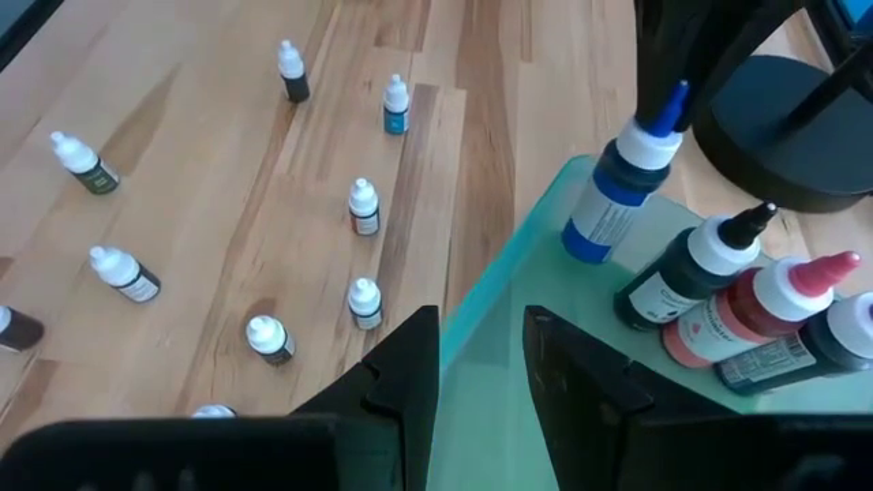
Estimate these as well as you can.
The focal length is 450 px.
For a straight-on approach to the white cap at (647, 150), shift the end effector 3.4 inches right and 1.0 inches up.
Along the camera's viewing axis, the white cap at (647, 150) is 8.4 inches out.
In the left-right direction, the small whitish bottle at (364, 295) is displaced from the claw by 2.1 inches left.
